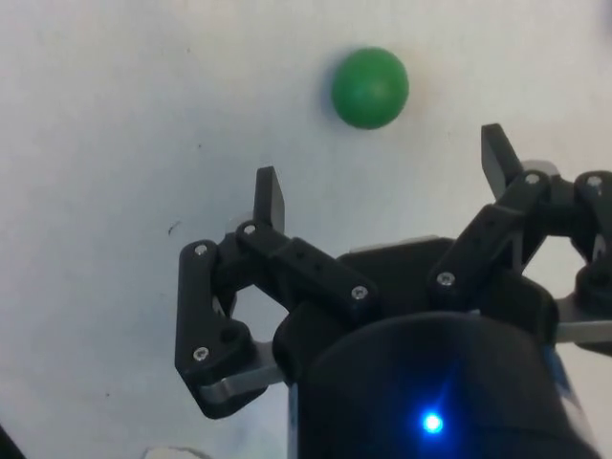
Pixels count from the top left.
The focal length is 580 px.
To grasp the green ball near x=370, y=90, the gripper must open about 4.0 cm.
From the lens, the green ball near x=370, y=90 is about 29.6 cm away.
